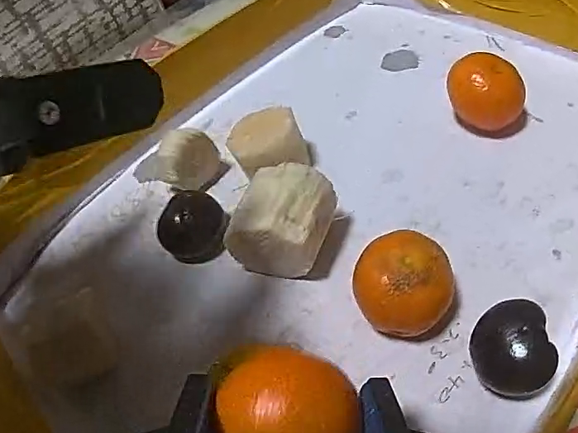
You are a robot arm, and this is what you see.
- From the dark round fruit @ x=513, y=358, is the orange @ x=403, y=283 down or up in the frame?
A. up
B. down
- A
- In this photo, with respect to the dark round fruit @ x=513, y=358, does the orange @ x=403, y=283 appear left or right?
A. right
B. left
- B
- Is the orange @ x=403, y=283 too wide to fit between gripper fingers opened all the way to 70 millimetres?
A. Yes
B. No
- B
